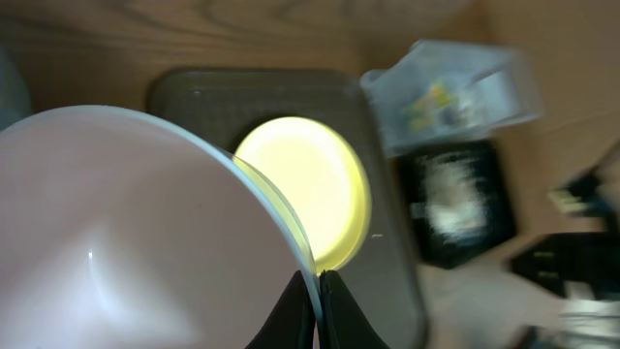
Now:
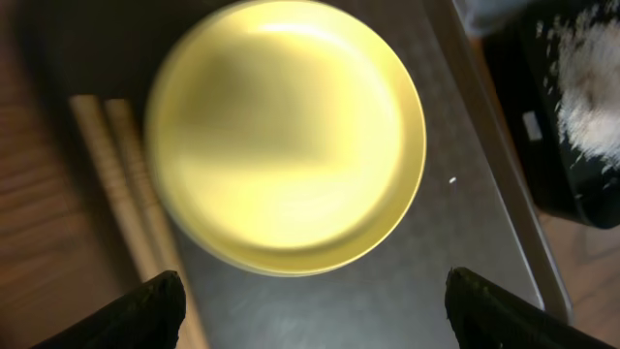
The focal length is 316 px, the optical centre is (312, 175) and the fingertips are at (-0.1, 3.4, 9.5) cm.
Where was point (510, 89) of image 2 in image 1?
[404, 189]
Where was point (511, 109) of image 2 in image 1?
[406, 199]
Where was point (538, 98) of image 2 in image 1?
[417, 197]
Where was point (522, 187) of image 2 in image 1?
[410, 245]
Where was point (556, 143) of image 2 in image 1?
[425, 221]
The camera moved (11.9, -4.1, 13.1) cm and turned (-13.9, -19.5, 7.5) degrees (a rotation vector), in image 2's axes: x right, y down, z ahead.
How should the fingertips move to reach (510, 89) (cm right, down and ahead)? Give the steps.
In image 1: (404, 189)
Lens distortion: small
Corrected for the turn = (404, 189) rotated by (13.9, 19.5, -7.5) degrees = (540, 83)
Shift in x = 540 - 510 = 30 px
Pixels from centre = 540 - 312 = 228 px
Depth = (focal length * move right - pixels from centre * move ahead) / shift = (316 * 11.9 - 228 * 13.1) / 30 = (3760.4 - 2986.8) / 30 = 773.6 / 30 = 25.8 cm
Right of the camera ≈ 16.4 cm
Down from the camera ≈ -7.0 cm
Offset = (right, down, depth) - fingertips = (16.4, -7.0, 25.8) - (-0.1, 3.4, 9.5) = (16.5, -10.4, 16.3) cm
Would the fingertips close on that exact spot? no
